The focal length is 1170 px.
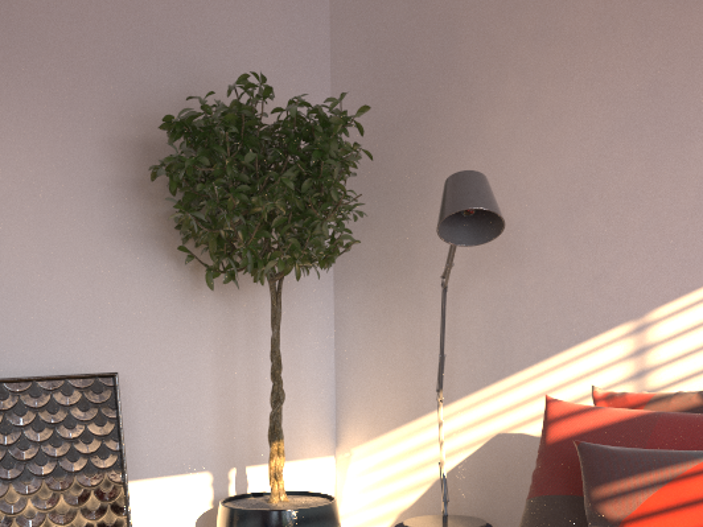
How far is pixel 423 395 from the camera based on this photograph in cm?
434

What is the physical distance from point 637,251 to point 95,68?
6.31ft

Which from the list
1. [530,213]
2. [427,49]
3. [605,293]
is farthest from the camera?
[427,49]

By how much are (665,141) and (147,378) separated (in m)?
1.95

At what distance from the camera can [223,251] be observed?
4024 mm

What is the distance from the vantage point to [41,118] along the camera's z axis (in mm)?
3983

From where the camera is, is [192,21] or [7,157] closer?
[7,157]

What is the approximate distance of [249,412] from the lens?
446 cm

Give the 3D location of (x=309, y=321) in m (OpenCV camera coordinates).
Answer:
(-0.16, 0.23, 4.67)

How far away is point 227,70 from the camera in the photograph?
446 cm

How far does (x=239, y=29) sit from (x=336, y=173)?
80 centimetres

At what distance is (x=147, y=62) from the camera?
13.9 ft

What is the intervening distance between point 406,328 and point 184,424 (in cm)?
90

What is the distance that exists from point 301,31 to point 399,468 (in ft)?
5.71

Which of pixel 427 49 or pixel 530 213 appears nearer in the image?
pixel 530 213

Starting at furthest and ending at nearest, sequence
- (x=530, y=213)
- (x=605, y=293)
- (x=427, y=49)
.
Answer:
(x=427, y=49), (x=530, y=213), (x=605, y=293)

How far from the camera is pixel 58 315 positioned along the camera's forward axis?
3.99 m

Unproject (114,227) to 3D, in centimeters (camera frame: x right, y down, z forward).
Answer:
(-82, -12, 413)

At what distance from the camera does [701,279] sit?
135 inches

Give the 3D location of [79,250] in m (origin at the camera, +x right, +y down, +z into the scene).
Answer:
(-0.92, -0.04, 4.05)

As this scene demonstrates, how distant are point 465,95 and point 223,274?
1.10 meters

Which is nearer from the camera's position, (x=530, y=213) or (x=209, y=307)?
(x=530, y=213)

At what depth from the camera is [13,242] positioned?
3.90m
